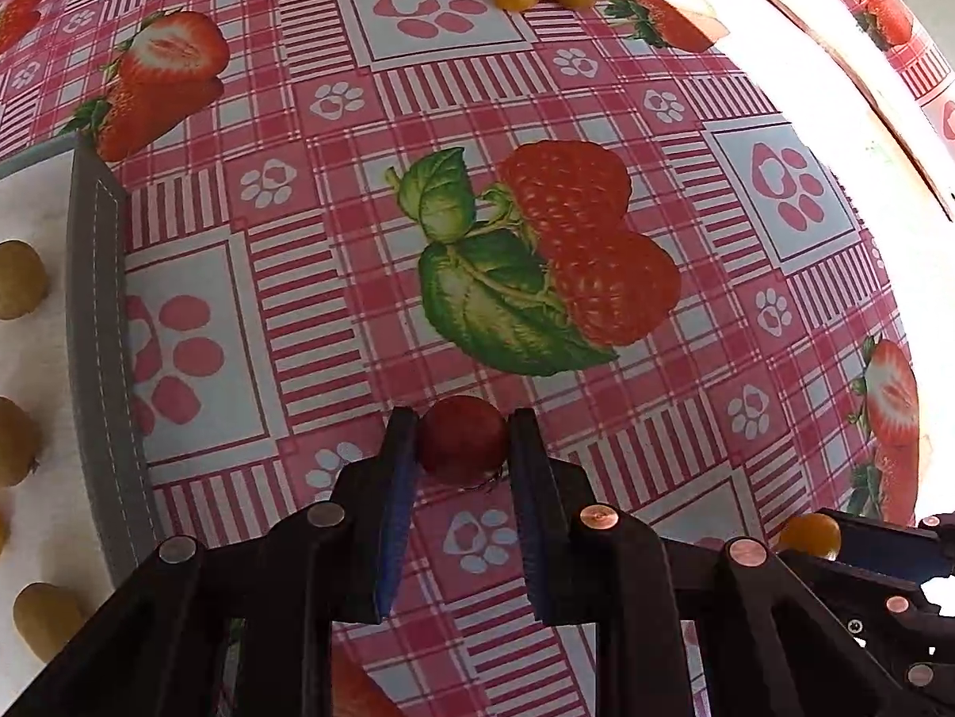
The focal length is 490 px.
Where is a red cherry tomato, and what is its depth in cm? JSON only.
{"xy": [463, 454], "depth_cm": 11.2}
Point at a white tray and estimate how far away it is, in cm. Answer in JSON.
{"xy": [98, 358], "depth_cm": 10.0}
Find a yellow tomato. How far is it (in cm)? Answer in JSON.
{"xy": [810, 536], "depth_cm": 11.4}
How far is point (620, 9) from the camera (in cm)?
20.2
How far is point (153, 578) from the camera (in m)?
0.06
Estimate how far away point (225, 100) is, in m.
0.16
